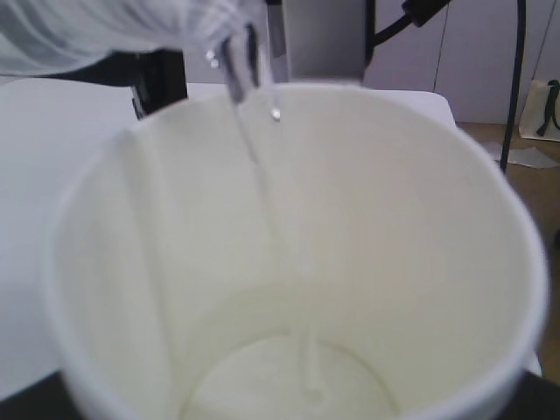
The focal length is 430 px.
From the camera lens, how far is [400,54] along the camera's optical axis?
65.28 inches

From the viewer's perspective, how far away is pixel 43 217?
331 millimetres

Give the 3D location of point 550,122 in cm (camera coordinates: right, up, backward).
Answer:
(108.3, 29.2, -173.9)

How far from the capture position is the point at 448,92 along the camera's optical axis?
5.592 feet

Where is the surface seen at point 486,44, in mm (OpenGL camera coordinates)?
(748, 550, -1578)

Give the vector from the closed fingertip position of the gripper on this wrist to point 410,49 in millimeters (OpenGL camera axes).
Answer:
(492, 586, -1519)

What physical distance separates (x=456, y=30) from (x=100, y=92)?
1.417 metres

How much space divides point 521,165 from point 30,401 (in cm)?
188.7

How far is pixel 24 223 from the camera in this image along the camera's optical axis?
325 millimetres

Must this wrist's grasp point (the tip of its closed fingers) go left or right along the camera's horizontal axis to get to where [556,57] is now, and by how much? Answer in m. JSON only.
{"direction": "right", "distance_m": 1.031}

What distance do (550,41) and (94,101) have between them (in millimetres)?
1686

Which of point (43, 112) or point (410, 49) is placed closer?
point (43, 112)

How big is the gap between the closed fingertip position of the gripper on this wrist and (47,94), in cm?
55.3

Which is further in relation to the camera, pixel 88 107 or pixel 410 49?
pixel 410 49

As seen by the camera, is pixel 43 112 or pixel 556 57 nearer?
pixel 43 112

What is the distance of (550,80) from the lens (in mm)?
1672

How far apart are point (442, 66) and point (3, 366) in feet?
5.632

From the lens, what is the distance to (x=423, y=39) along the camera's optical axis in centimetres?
161.0

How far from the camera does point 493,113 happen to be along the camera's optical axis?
1.715 metres

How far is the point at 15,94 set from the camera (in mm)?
561

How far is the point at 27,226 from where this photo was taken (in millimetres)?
321

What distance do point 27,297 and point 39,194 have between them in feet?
0.411

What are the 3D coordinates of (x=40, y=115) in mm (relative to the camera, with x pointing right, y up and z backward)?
(-275, 93, -500)

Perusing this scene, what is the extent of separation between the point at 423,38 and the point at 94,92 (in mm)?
1378
